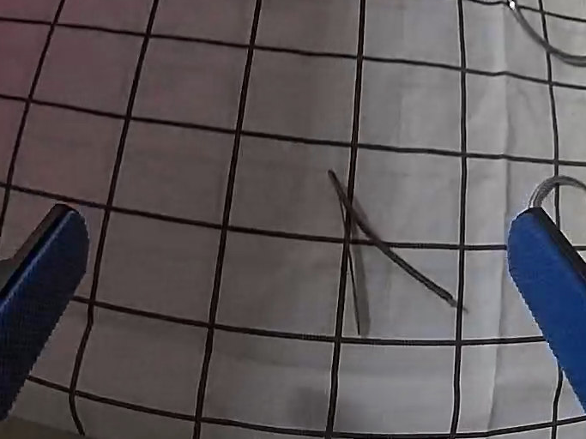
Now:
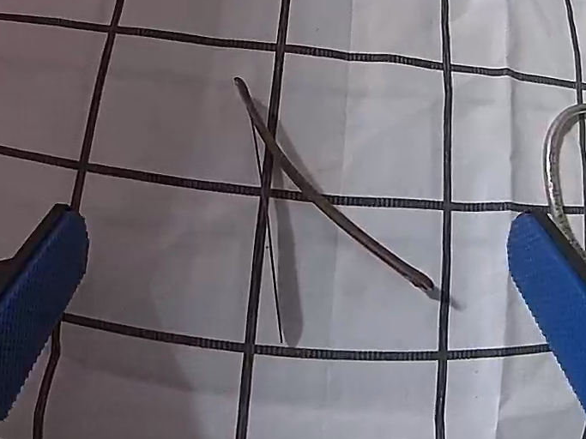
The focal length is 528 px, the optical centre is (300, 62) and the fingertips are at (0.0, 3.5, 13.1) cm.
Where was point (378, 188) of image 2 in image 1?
[417, 237]
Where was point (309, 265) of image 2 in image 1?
[374, 286]
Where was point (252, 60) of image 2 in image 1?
[335, 154]
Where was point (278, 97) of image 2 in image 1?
[353, 179]
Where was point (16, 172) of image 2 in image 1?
[174, 233]
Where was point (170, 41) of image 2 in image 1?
[279, 141]
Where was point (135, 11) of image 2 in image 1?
[252, 120]
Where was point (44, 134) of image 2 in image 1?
[193, 206]
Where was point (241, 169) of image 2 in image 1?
[331, 226]
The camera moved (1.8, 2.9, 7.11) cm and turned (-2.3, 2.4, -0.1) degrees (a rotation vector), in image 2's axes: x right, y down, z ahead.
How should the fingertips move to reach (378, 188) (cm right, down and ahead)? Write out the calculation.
Same point in image 1: (417, 237)
Lens distortion: too large to triangulate
Depth ~ 13.0 cm
Right of the camera = (x - centre x) * depth / focal length = (378 - 300) * 13.0 / 528 = 1.9 cm
Down from the camera = (y - centre y) * depth / focal length = (188 - 62) * 13.0 / 528 = 3.1 cm
From the fingertips = (right, down, depth) - fingertips = (1.9, 3.1, 13.0) - (0.0, 3.5, 13.1) = (1.9, -0.4, -0.1) cm
Between the fingers? yes
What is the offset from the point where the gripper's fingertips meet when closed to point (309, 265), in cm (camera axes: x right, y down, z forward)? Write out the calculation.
Same point in image 1: (374, 286)
Lens distortion: too large to triangulate
Depth ~ 12.0 cm
Right of the camera ~ 0.2 cm
Down from the camera ~ 4.9 cm
From the fingertips = (right, down, depth) - fingertips = (0.2, 4.9, 12.0) - (0.0, 3.5, 13.1) = (0.2, 1.4, -1.1) cm
Between the fingers? maybe
